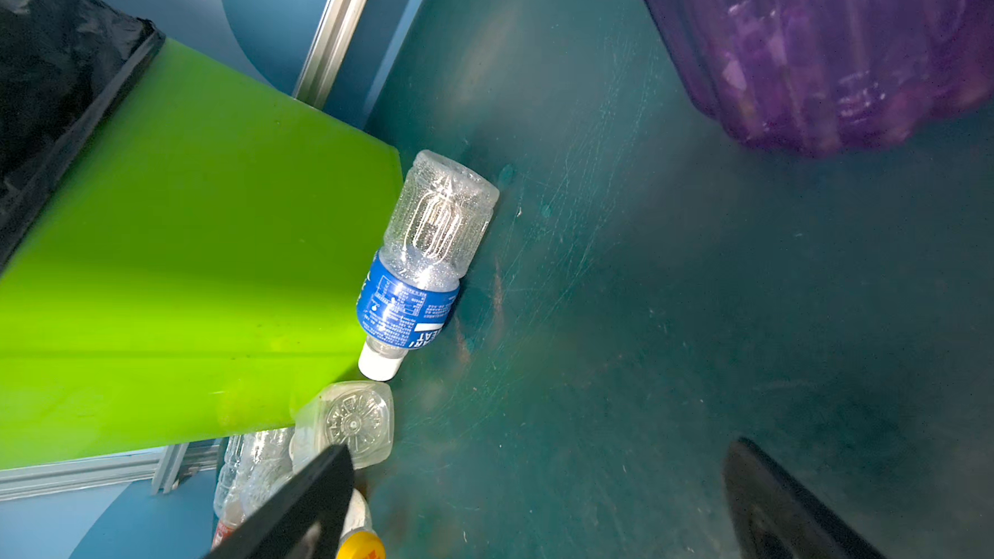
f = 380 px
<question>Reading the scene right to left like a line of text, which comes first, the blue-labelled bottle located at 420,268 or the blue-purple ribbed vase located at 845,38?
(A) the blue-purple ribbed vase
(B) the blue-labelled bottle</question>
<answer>(A) the blue-purple ribbed vase</answer>
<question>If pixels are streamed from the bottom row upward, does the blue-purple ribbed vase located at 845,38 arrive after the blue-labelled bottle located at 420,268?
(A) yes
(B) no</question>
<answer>(A) yes</answer>
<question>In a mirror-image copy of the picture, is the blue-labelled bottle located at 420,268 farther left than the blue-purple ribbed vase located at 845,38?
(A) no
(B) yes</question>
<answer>(A) no</answer>
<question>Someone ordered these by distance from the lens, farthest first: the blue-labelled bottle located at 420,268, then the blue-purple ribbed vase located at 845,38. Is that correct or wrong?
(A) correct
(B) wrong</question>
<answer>(A) correct</answer>
